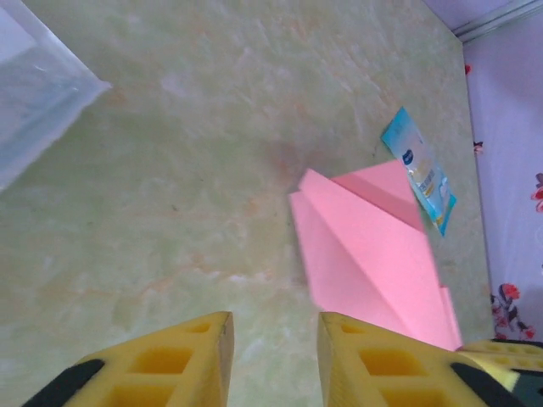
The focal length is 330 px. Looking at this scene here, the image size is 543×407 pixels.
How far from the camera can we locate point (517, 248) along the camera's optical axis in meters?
0.630

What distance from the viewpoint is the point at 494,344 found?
246mm

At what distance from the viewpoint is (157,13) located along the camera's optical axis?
0.776 ft

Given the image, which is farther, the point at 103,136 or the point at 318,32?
the point at 318,32

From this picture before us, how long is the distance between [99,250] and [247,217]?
111 mm

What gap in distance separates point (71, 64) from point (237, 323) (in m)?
0.202

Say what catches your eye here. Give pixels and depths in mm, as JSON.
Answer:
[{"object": "pink paper", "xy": [373, 246], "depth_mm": 244}, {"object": "teal packet", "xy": [420, 170], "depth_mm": 447}]

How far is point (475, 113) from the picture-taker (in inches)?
27.55

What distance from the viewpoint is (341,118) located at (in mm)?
370

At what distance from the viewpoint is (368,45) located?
1.409ft

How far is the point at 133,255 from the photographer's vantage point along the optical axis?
0.674ft

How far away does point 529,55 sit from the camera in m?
0.632

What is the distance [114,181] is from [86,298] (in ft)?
0.230

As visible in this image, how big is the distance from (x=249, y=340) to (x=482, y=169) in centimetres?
64.8

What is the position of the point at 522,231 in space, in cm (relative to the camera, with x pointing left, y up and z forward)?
(-47.5, -5.3, 62.6)

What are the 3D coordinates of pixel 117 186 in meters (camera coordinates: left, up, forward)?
(0.095, 0.011, 0.204)

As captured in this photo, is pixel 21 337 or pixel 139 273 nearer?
pixel 21 337
